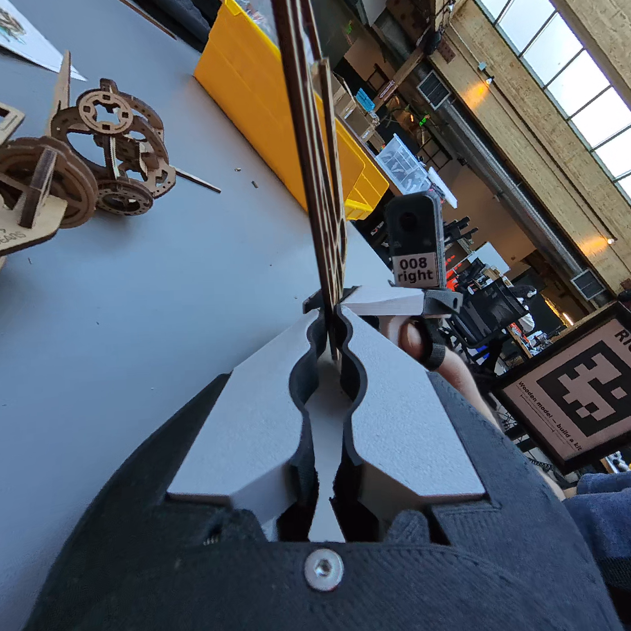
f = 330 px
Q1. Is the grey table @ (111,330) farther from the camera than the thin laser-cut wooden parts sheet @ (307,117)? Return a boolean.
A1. true

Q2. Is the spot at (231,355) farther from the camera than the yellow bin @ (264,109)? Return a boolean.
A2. false

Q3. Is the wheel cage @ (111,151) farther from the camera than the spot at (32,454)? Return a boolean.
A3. true

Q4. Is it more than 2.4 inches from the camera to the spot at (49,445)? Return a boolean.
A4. true

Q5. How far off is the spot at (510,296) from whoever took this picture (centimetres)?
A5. 307.7

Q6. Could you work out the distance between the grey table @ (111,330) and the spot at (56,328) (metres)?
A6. 0.019

